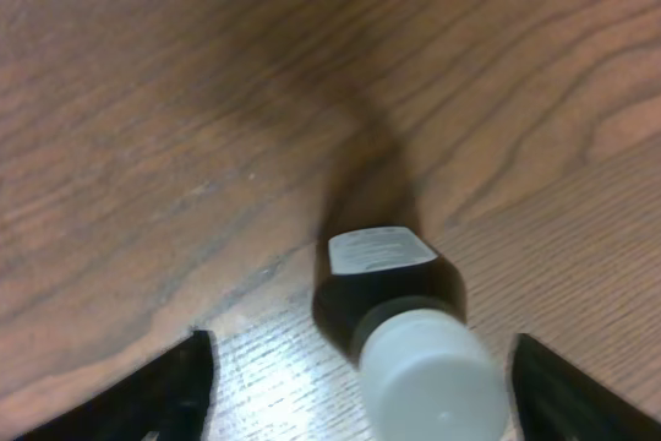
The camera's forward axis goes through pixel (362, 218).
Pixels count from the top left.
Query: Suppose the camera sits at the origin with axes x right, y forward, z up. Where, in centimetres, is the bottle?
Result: (0.6, 9.8, -2.1)
